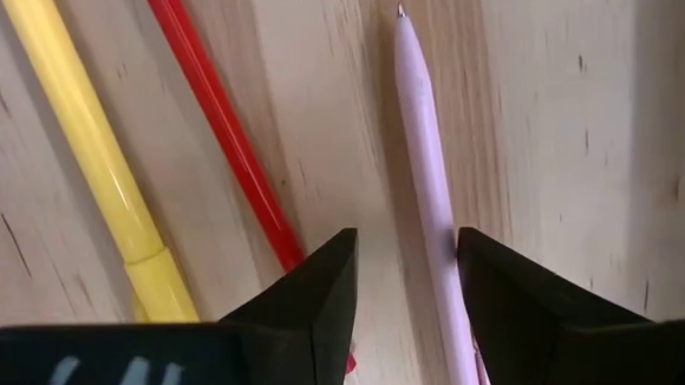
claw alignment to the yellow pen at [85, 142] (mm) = left 84 and up 30
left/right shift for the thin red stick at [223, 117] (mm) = left 50
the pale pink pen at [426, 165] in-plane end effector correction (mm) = right 3 and up 22
